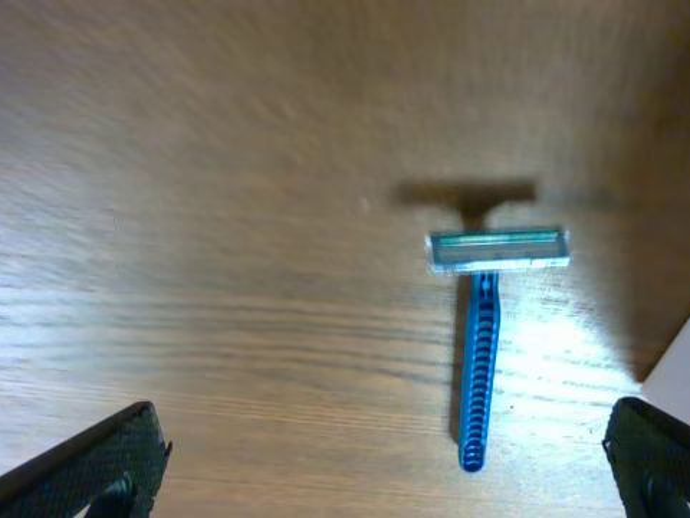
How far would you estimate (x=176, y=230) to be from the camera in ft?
0.51

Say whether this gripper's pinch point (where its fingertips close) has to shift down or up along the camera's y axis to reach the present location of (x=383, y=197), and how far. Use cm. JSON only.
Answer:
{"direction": "up", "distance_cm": 5.3}

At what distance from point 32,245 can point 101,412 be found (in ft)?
0.24

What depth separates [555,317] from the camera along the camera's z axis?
16.6cm

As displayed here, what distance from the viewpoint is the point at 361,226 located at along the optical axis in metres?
0.15

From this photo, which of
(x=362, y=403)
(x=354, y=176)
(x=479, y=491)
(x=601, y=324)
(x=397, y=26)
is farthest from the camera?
(x=479, y=491)

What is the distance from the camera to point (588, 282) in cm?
15.9

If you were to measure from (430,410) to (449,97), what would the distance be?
0.406ft

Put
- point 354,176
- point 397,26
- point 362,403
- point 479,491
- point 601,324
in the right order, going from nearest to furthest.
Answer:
point 397,26 → point 354,176 → point 601,324 → point 362,403 → point 479,491

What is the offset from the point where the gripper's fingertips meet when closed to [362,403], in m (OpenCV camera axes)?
(-0.001, 0.025, 0.094)

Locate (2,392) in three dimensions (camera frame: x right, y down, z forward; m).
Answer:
(-0.131, 0.051, 0.192)

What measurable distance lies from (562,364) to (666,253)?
56 mm

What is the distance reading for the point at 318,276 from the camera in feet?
0.53

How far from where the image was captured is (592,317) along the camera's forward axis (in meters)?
0.17

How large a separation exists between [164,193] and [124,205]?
0.045 ft

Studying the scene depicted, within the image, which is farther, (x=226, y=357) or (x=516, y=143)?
(x=226, y=357)

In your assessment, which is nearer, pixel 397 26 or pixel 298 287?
pixel 397 26

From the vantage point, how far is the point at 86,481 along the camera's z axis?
3.00 inches

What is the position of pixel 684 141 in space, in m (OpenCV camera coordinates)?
(0.105, -0.036, 0.134)

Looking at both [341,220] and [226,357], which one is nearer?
[341,220]

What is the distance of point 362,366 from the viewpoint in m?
0.18

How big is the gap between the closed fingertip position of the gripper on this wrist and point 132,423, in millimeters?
48

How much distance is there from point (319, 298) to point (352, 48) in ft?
0.27

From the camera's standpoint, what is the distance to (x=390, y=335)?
173 mm

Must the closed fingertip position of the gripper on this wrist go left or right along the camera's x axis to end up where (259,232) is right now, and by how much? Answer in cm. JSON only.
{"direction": "left", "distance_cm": 3.6}

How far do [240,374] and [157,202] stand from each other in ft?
0.24

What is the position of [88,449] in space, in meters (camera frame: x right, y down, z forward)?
(-0.040, 0.030, 0.077)
